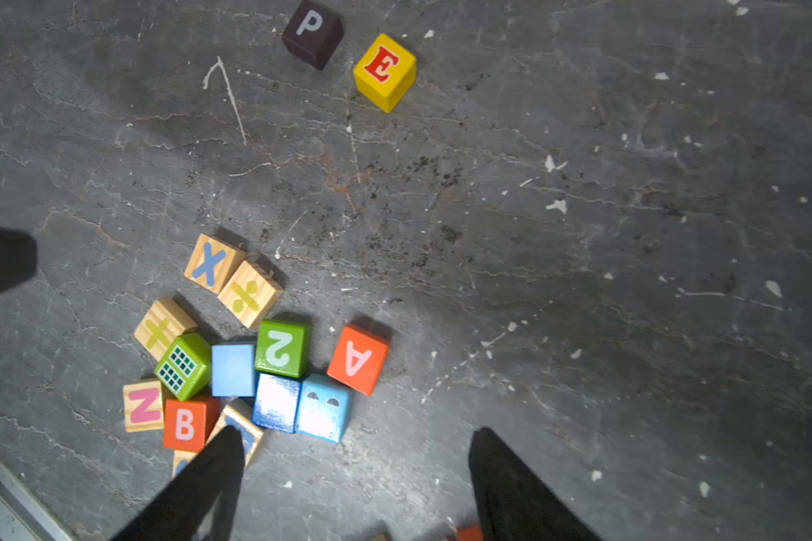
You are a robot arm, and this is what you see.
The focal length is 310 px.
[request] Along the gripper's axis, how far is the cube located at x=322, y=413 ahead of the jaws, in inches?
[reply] Still 2.6 inches.
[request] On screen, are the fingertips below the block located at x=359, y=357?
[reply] Yes.
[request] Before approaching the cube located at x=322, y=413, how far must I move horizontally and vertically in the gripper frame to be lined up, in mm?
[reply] To line the gripper up with the cube located at x=322, y=413 in its own frame, it should move 24 millimetres left and 70 millimetres down.
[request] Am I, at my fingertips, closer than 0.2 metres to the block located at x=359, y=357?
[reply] Yes.
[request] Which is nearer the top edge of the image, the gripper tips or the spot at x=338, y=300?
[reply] The spot at x=338, y=300 is nearer the top of the image than the gripper tips.
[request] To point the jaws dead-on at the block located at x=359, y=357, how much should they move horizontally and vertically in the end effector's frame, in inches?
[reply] Aligning the claw with the block located at x=359, y=357 in the gripper's frame takes 0.1 inches left and 1.7 inches down.
